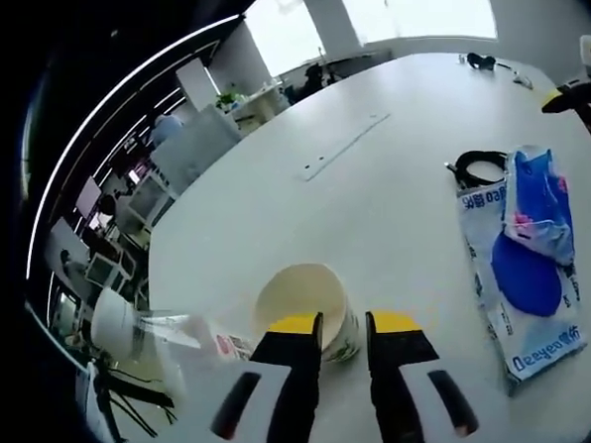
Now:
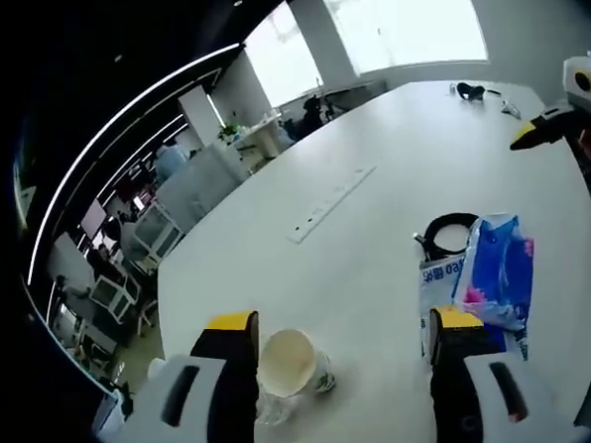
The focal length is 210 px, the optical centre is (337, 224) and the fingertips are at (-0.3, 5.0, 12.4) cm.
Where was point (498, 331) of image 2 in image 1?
[549, 264]
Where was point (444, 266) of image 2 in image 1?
[484, 193]
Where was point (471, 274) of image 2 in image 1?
[516, 200]
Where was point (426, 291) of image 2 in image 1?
[469, 219]
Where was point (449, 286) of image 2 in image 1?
[493, 213]
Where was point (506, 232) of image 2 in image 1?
[542, 164]
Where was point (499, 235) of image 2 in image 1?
[534, 167]
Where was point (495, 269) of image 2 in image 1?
[539, 196]
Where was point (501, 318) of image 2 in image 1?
[551, 247]
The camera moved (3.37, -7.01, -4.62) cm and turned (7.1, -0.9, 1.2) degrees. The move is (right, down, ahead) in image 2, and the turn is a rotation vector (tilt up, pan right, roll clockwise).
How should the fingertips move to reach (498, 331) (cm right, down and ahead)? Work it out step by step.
In image 1: (549, 264)
Lens distortion: too large to triangulate
Depth by eye ≈ 16.2 cm
Right of the camera ≈ 18.2 cm
Down from the camera ≈ 12.2 cm
From the fingertips = (right, down, depth) − fingertips = (18.2, 12.2, 16.2) − (-0.3, 5.0, 12.4) = (18.5, 7.2, 3.8) cm
If I closed now, would that point be between the fingertips? no
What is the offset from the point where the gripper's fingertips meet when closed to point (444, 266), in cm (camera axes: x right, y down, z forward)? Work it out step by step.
In image 1: (484, 193)
Lens distortion: too large to triangulate
Depth by eye ≈ 24.9 cm
Right of the camera ≈ 14.2 cm
Down from the camera ≈ 5.6 cm
From the fingertips = (right, down, depth) − fingertips = (14.2, 5.6, 24.9) − (-0.3, 5.0, 12.4) = (14.5, 0.6, 12.5) cm
If I closed now, would that point be between the fingertips? no
